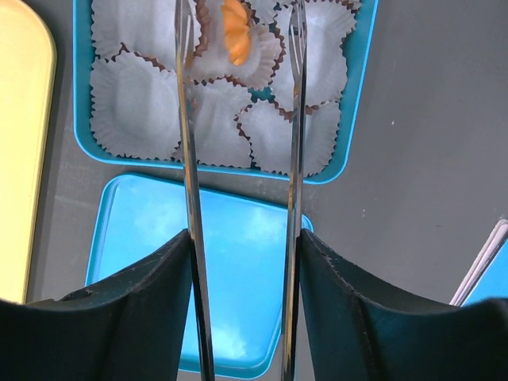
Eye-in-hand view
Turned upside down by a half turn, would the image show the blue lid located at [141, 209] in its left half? No.
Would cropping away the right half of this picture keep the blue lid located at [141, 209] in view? Yes.
